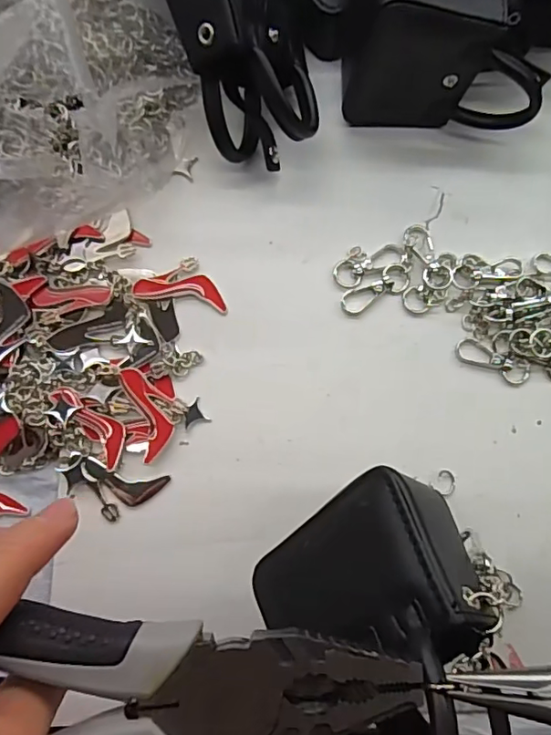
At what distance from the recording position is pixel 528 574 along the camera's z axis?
254 mm

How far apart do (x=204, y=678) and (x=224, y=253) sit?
0.682 feet

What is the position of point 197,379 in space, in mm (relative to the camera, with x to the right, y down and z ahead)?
(-39, 7, 275)

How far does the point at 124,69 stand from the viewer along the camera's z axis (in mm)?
291

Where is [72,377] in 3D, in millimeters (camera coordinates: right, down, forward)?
(-98, 6, 268)

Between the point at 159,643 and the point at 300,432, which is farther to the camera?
the point at 300,432

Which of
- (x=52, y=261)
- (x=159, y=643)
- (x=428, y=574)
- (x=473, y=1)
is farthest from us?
(x=52, y=261)

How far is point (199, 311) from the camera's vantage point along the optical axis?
283 millimetres

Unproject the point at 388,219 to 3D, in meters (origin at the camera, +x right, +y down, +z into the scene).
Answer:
(0.062, -0.081, 0.297)

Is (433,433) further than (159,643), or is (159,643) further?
(433,433)

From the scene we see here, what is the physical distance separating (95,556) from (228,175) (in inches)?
8.21

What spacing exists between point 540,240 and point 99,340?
0.243m

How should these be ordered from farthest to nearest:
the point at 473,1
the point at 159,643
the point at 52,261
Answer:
the point at 52,261, the point at 473,1, the point at 159,643

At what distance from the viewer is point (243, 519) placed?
266mm

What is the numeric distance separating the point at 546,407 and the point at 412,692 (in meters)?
0.183

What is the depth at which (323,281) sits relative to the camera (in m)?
0.288

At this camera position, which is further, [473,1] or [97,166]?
[97,166]

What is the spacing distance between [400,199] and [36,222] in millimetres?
193

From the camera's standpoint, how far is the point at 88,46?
0.927ft

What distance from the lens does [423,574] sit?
166 mm

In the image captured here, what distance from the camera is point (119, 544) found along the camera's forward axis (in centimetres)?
25.9

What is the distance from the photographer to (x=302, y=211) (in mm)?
298

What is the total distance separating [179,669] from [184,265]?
0.198 meters
